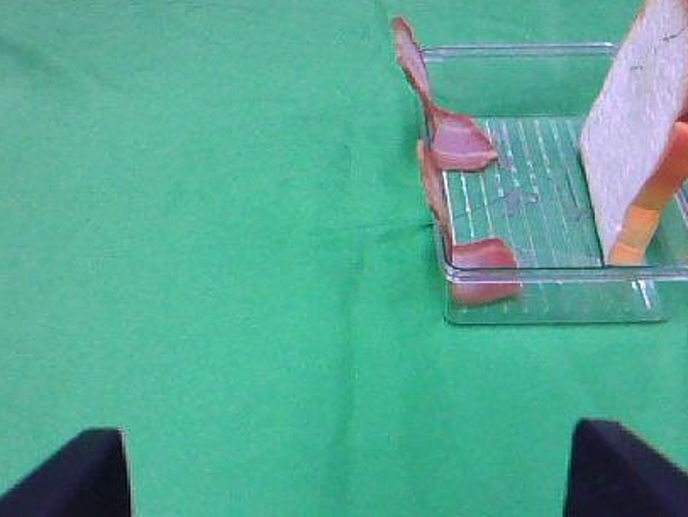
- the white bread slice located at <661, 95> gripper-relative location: right by 16.3 cm; up by 0.1 cm; forward by 31.8 cm
